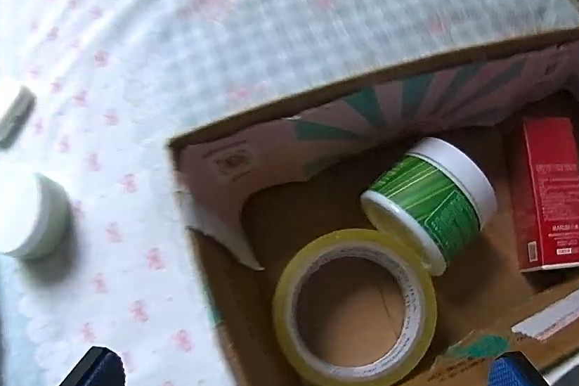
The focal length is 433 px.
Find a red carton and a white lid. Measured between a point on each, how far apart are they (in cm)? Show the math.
Red carton: pixel (554, 194), depth ≈ 25.2 cm
White lid: pixel (462, 172), depth ≈ 23.1 cm
Gap across the image ≈ 7.7 cm
Depth gap = 25.2 - 23.1 = 2.1 cm
Total distance = √(gap across the image² + depth gap²) = √(7.7² + 2.1²) = 8.0 cm
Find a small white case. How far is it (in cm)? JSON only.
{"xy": [6, 113], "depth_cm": 30.2}
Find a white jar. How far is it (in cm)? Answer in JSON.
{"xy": [24, 215], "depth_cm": 26.1}
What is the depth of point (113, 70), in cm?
32.0
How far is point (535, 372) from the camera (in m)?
0.093
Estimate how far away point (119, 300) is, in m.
0.288
